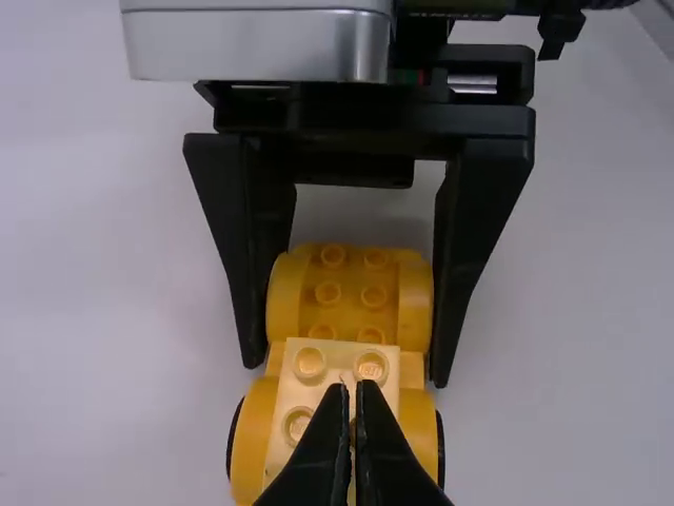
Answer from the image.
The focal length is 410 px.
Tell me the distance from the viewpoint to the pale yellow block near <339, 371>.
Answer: Roughly 11.2 cm.
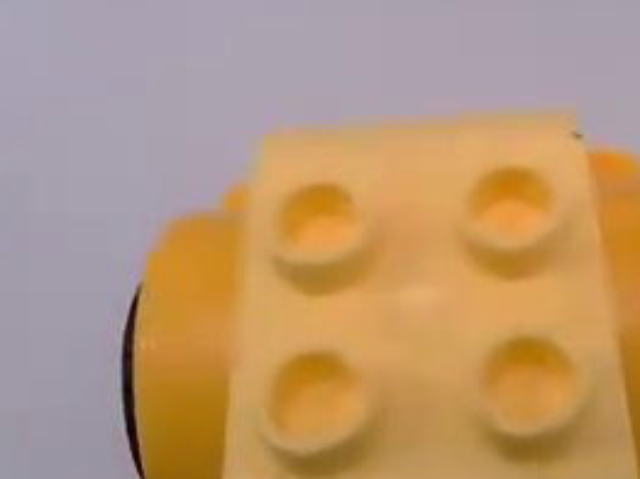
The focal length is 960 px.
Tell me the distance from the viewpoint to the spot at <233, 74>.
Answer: Roughly 15.5 cm.
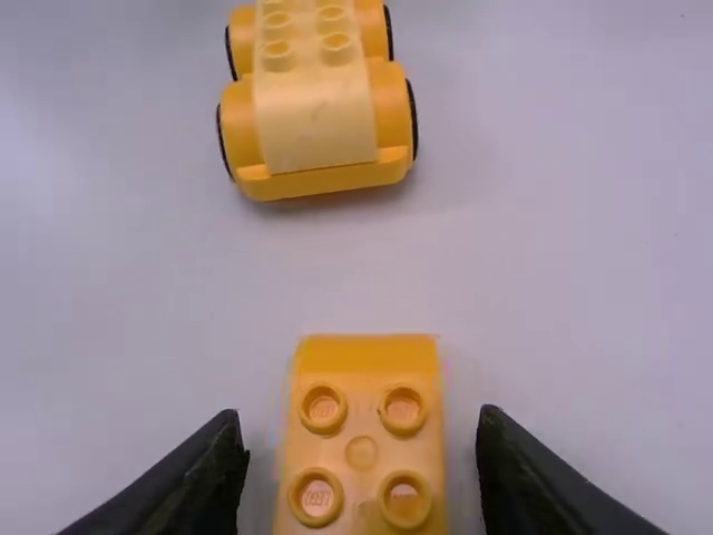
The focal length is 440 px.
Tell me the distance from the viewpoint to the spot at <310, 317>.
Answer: Roughly 12.3 cm.
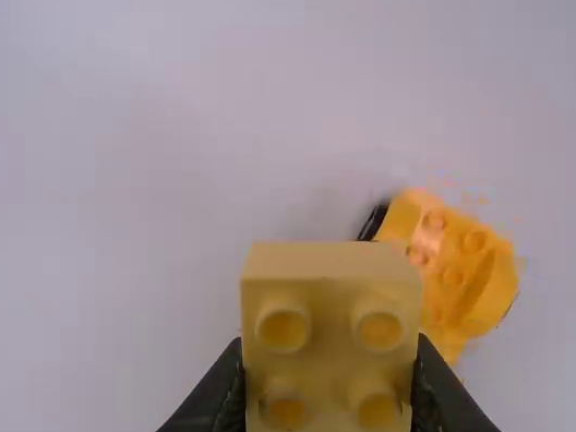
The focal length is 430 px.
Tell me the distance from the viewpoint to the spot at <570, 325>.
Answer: Roughly 17.9 cm.
